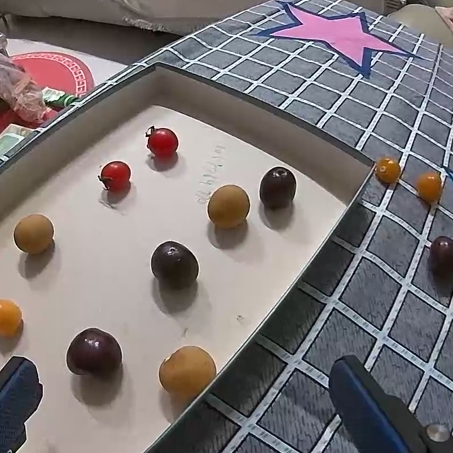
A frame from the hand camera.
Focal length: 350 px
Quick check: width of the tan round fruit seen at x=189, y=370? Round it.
3 cm
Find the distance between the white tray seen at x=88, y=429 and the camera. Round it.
17 cm
